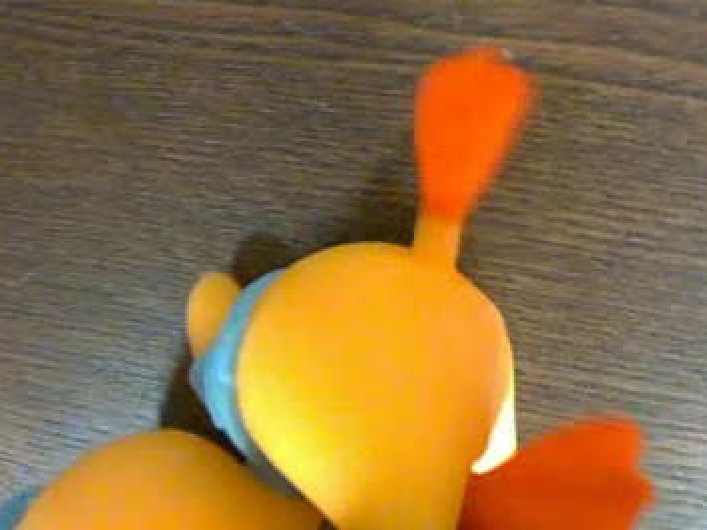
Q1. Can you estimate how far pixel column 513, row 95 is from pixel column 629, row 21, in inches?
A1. It comes to 0.8 inches.

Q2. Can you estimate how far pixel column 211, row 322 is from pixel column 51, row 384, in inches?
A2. It comes to 1.9 inches.

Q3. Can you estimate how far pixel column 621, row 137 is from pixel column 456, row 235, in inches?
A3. It comes to 1.2 inches.

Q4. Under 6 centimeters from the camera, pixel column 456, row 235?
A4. no

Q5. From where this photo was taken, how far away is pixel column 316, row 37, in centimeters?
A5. Maybe 10.7 centimeters.

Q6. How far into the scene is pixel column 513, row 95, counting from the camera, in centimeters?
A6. Close to 9.9 centimeters.

